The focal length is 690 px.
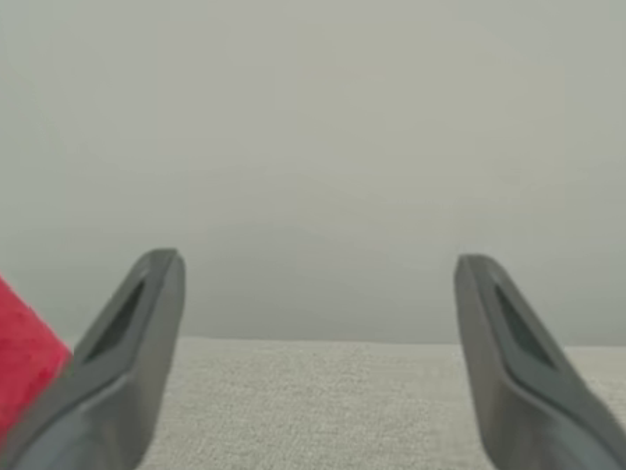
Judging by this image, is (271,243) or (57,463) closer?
(57,463)

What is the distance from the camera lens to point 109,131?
644 mm

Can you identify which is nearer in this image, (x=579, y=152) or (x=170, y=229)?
(x=579, y=152)

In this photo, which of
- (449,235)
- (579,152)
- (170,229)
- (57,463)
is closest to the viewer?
(57,463)

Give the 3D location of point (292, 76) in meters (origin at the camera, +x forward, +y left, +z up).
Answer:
(0.568, 0.018, 0.133)

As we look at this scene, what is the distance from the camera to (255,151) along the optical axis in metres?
0.61

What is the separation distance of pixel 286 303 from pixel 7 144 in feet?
1.08

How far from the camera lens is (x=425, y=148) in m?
0.56

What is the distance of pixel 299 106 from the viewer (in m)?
0.58

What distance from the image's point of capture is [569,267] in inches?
22.62

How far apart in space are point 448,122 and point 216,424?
1.018 ft

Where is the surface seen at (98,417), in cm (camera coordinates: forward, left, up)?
(8.1, 2.6, -2.2)

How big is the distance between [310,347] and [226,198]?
237 mm

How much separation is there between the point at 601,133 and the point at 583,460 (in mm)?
498

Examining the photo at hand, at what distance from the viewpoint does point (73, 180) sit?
682 millimetres

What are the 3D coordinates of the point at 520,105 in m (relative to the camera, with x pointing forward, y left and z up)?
(0.527, -0.159, 0.100)

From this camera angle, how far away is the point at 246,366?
1.382 ft

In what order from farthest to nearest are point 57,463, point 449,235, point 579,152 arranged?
point 449,235 → point 579,152 → point 57,463

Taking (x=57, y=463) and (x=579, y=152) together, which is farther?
(x=579, y=152)

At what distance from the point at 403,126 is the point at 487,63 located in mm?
82

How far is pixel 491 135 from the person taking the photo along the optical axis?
1.787 ft

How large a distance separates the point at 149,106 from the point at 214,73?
0.08 meters

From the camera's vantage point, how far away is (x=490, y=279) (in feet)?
0.33
